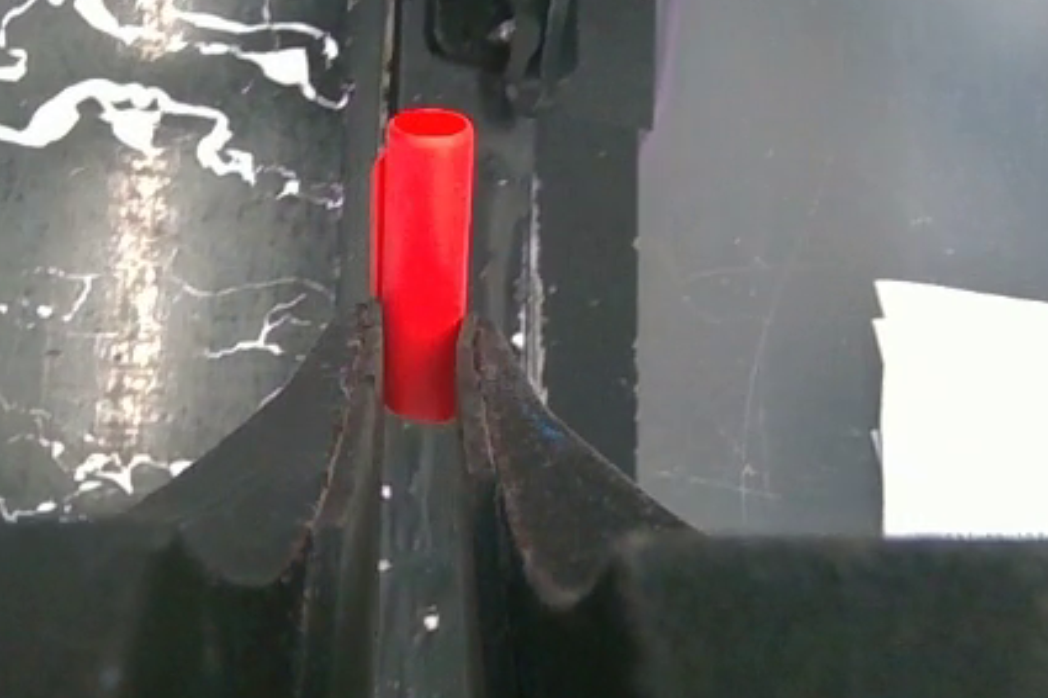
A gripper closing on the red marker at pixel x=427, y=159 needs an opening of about 0.5 in.
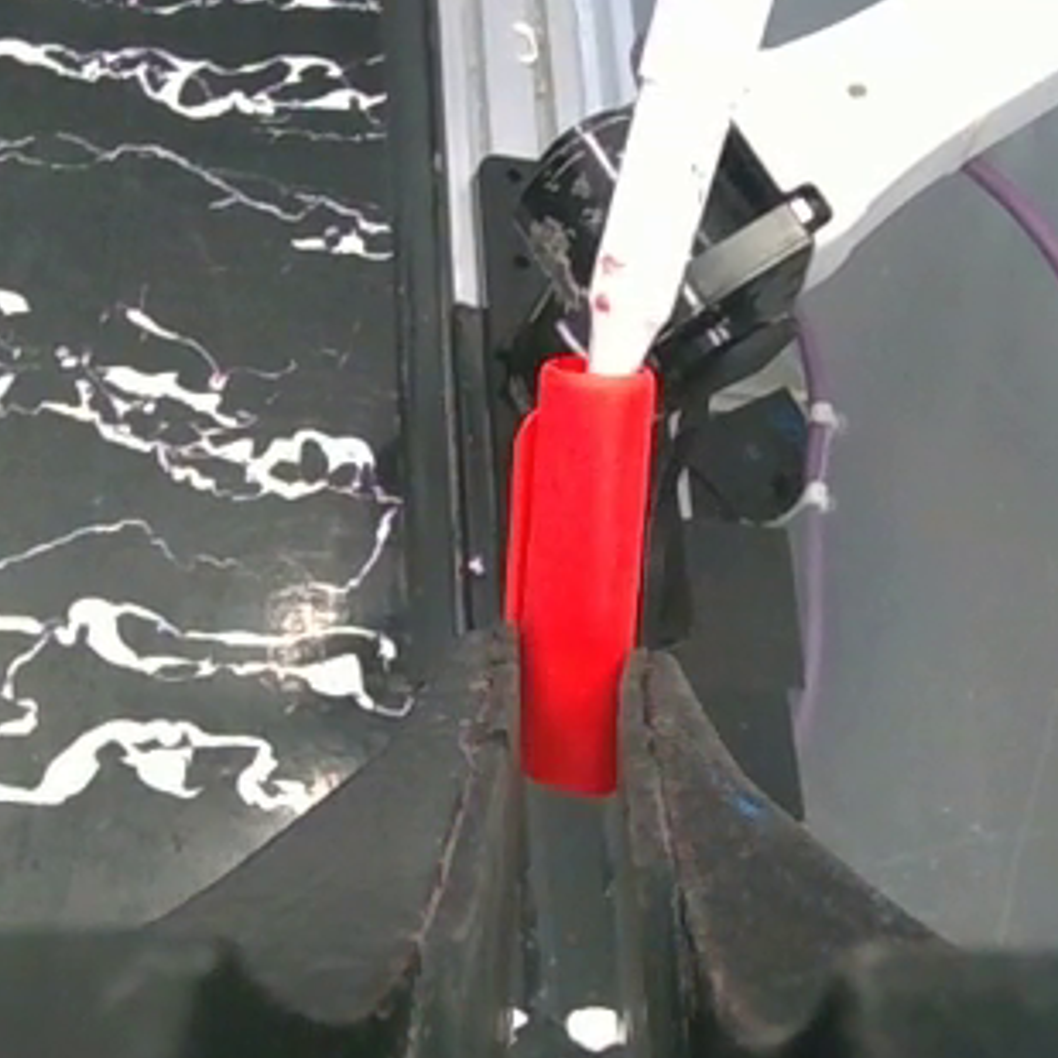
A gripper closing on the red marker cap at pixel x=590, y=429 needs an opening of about 0.5 in.
